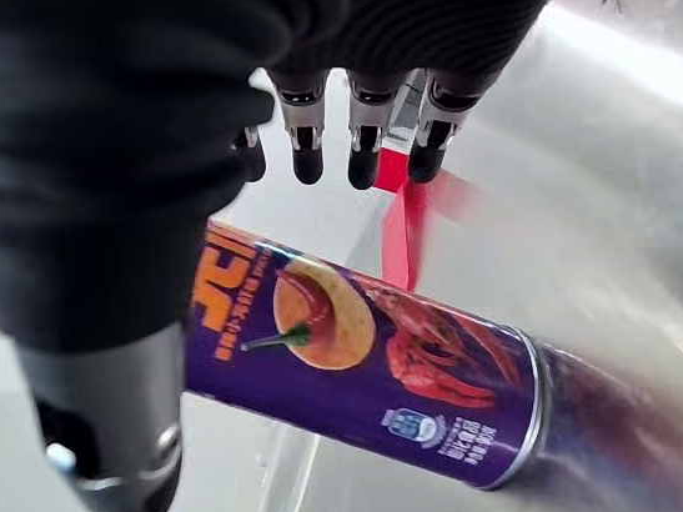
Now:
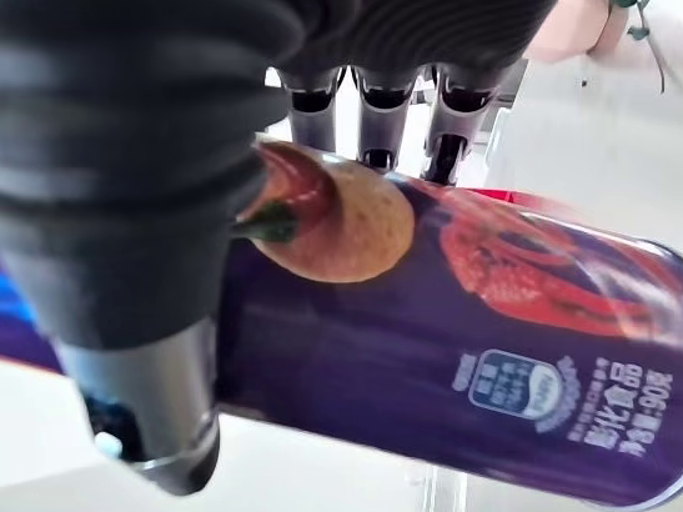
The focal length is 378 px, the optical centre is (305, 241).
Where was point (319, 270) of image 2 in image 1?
moved
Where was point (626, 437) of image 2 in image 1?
moved
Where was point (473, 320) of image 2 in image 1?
moved
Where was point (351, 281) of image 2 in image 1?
moved
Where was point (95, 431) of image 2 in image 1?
on the gripper
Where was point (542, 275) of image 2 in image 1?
moved
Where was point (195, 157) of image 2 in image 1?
on the gripper
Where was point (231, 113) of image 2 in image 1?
on the gripper
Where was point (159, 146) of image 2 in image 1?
on the gripper
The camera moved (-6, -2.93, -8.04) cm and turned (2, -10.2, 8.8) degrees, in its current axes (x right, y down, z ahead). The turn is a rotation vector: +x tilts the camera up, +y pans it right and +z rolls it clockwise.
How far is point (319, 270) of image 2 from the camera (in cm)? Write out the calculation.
Match in image 1: it moved, so can't triangulate
Depth ≈ 9.4 cm
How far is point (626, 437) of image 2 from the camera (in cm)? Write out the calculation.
Match in image 1: it moved, so can't triangulate
Depth ≈ 9.1 cm
